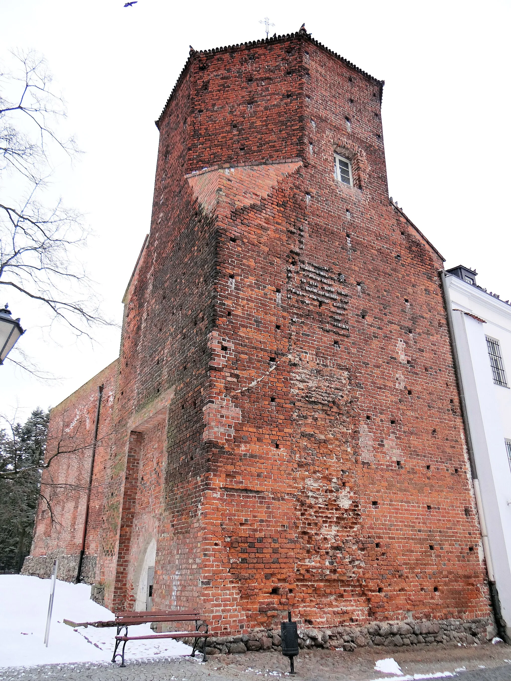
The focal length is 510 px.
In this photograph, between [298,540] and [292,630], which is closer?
[292,630]

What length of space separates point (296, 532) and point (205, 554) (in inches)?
59.5

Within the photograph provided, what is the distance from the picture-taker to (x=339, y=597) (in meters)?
7.75

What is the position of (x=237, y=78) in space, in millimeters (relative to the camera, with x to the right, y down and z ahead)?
(-392, -5759, 11211)

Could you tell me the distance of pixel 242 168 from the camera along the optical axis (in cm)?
948

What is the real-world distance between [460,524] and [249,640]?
16.9ft

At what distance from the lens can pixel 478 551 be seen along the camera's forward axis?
9.95m

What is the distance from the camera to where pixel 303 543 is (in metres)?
7.69

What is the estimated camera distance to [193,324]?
8.88 m

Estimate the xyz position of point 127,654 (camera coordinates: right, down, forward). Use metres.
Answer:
(-1.60, 3.94, 6.40)

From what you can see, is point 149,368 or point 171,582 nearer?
point 171,582

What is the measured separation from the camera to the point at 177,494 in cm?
819

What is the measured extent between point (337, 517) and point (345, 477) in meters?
0.68

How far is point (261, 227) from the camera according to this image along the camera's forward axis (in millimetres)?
9250

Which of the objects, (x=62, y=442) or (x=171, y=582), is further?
(x=62, y=442)

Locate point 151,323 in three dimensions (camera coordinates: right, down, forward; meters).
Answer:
(-2.32, -0.38, 11.34)

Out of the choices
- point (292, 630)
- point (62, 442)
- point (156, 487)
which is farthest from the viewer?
point (62, 442)

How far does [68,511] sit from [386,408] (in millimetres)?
13911

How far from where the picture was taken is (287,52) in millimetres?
11438

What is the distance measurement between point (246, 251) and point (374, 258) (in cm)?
343

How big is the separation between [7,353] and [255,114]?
8.25 m

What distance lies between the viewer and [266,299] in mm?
8766

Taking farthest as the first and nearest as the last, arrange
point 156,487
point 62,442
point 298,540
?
1. point 62,442
2. point 156,487
3. point 298,540
